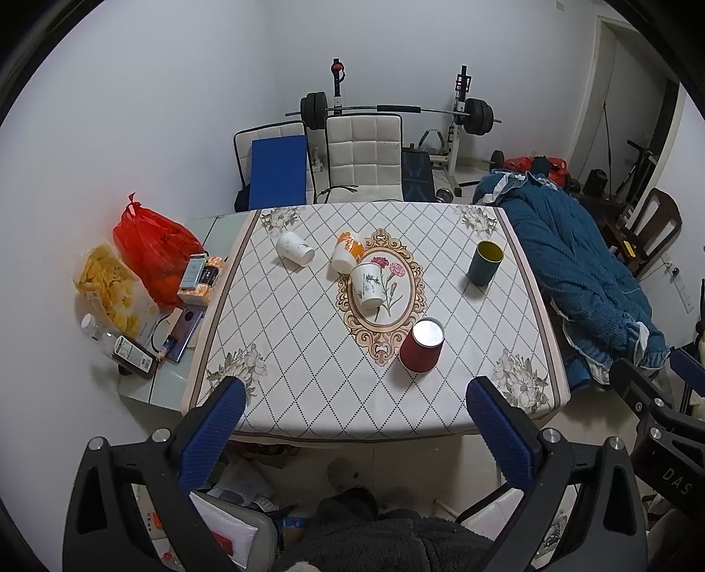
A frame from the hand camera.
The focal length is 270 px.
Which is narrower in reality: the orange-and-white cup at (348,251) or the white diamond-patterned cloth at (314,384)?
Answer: orange-and-white cup
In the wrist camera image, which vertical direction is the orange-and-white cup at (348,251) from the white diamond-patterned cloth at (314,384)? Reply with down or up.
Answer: up
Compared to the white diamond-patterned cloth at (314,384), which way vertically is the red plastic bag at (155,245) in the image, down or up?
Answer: up
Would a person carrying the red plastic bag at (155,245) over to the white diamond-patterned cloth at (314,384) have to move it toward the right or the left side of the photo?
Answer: right
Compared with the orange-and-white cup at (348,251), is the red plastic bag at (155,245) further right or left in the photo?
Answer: left
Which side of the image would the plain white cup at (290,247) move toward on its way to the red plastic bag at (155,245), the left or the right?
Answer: left
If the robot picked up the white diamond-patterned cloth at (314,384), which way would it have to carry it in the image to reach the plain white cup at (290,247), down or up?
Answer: up
